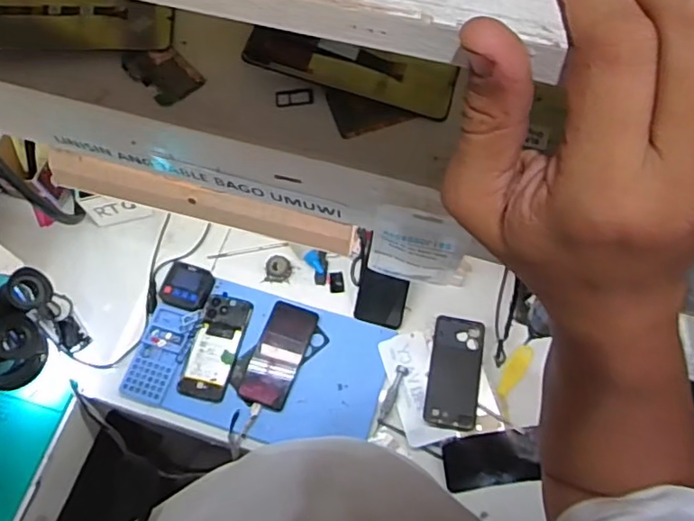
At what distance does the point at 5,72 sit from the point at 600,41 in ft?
1.59

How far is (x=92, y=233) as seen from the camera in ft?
3.33

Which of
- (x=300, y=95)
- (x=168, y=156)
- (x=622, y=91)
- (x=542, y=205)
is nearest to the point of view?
(x=622, y=91)

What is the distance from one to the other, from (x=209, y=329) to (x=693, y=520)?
707 mm

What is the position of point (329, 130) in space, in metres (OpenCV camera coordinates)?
(-0.014, -0.100, 0.446)

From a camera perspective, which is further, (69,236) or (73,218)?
(69,236)

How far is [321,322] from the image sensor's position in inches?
36.42

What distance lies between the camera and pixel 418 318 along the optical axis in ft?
3.03

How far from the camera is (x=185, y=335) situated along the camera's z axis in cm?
91.2

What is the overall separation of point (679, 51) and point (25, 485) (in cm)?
96.4

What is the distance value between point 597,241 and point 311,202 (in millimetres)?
344

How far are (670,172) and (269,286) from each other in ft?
2.71

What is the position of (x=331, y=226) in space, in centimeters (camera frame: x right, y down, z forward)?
(-1.4, -3.0, 52.0)

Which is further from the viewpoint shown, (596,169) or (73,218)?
(73,218)

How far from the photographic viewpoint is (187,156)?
1.632 ft

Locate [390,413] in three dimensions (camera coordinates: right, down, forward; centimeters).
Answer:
(6.6, 22.9, 86.9)

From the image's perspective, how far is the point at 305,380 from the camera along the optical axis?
89.2 centimetres

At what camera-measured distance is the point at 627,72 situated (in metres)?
0.16

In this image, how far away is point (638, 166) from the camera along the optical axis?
0.17 meters

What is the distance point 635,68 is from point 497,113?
0.04 metres

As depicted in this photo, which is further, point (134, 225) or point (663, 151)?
point (134, 225)

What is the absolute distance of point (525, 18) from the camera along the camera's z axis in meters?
0.18

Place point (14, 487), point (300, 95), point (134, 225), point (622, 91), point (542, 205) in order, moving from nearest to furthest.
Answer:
point (622, 91) → point (542, 205) → point (300, 95) → point (14, 487) → point (134, 225)
